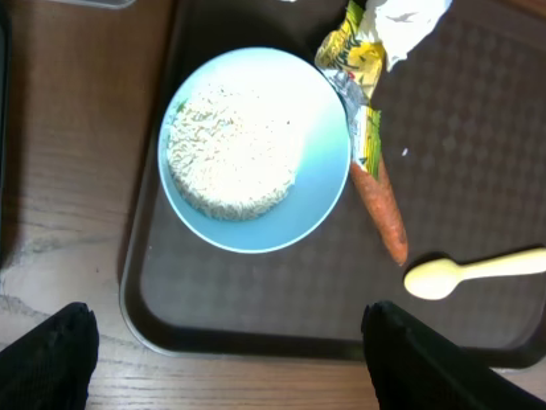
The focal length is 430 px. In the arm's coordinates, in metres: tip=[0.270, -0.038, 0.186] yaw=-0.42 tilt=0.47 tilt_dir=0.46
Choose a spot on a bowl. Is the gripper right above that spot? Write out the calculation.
Bowl: at (266, 66)
Spot straight below the gripper: (131, 197)
Offset right in the image ≈ 0.077 m
Offset up in the image ≈ 0.083 m
Image right, in the arm's axes = (cos(yaw), sin(yaw)) = (cos(-0.42), sin(-0.42)) = (0.913, -0.408)
Image up, in the arm's axes = (-sin(yaw), cos(yaw)) = (0.408, 0.913)
Move = offset right × image right + offset up × image up = 0.077 × (0.913, -0.408) + 0.083 × (0.408, 0.913) = (0.104, 0.044) m
New position = tip + move = (0.270, -0.038) + (0.104, 0.044) = (0.374, 0.006) m
Length of the move = √(0.104² + 0.044²) = 0.113 m
Lined up (within 0.02 m)? 0.113 ≥ 0.02, so no
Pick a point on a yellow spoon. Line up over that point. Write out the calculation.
Yellow spoon: at (432, 278)
Spot straight below the gripper: (131, 197)
Offset right in the image ≈ 0.238 m
Offset up in the image ≈ -0.073 m
Image right, in the arm's axes = (cos(yaw), sin(yaw)) = (cos(-0.42), sin(-0.42)) = (0.913, -0.408)
Image up, in the arm's axes = (-sin(yaw), cos(yaw)) = (0.408, 0.913)
Move = offset right × image right + offset up × image up = 0.238 × (0.913, -0.408) + (-0.073) × (0.408, 0.913) = (0.188, -0.164) m
New position = tip + move = (0.270, -0.038) + (0.188, -0.164) = (0.458, -0.202) m
Length of the move = √(0.188² + (-0.164)²) = 0.249 m
Lined up before moving (within 0.02 m)? 0.249 ≥ 0.02, so no
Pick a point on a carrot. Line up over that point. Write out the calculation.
Carrot: at (391, 229)
Spot straight below the gripper: (131, 197)
Offset right in the image ≈ 0.188 m
Offset up in the image ≈ -0.028 m
Image right, in the arm's axes = (cos(yaw), sin(yaw)) = (cos(-0.42), sin(-0.42)) = (0.913, -0.408)
Image up, in the arm's axes = (-sin(yaw), cos(yaw)) = (0.408, 0.913)
Move = offset right × image right + offset up × image up = 0.188 × (0.913, -0.408) + (-0.028) × (0.408, 0.913) = (0.160, -0.102) m
New position = tip + move = (0.270, -0.038) + (0.160, -0.102) = (0.430, -0.140) m
Length of the move = √(0.160² + (-0.102)²) = 0.190 m
Lined up before moving (within 0.02 m)? 0.190 ≥ 0.02, so no
